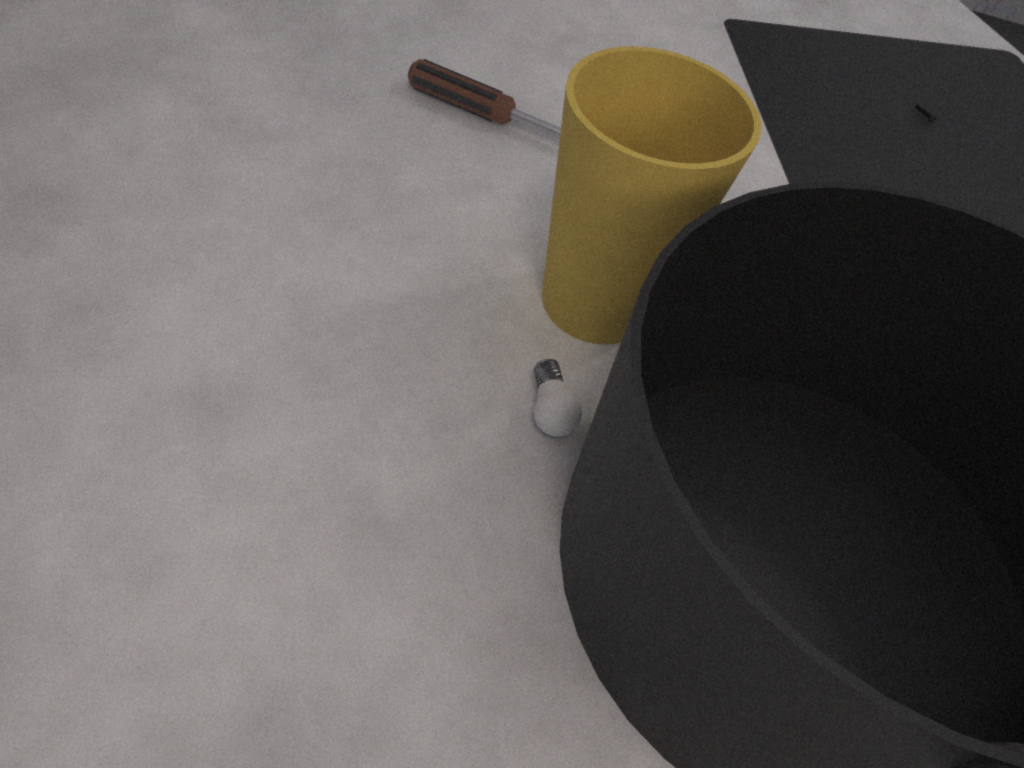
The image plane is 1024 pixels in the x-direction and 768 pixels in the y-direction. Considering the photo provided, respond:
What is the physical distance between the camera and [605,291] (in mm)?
349

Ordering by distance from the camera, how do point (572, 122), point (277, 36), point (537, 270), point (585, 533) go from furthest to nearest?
point (277, 36) → point (537, 270) → point (572, 122) → point (585, 533)

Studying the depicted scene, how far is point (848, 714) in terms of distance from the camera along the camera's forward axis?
187 mm

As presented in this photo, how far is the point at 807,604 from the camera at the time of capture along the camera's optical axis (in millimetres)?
313

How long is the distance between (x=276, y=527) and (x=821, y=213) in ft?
0.78

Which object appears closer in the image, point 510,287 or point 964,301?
point 964,301

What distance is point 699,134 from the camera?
1.128ft

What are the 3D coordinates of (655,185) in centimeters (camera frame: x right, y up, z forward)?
(5.2, 7.3, 29.3)

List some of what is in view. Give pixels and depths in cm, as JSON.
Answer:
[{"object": "cup", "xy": [632, 189], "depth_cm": 29.8}, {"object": "screwdriver", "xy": [471, 96], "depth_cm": 46.3}]

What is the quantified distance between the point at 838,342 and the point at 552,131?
0.20 metres

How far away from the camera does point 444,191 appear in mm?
431

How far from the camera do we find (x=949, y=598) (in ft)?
1.06

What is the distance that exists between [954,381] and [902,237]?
0.07 metres

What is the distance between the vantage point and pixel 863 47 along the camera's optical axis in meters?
0.60

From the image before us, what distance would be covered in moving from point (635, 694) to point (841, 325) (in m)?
0.18

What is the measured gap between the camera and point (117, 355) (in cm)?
33.8

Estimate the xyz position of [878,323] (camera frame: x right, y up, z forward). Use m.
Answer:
(0.156, 0.026, 0.341)

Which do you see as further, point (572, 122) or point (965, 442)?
point (965, 442)
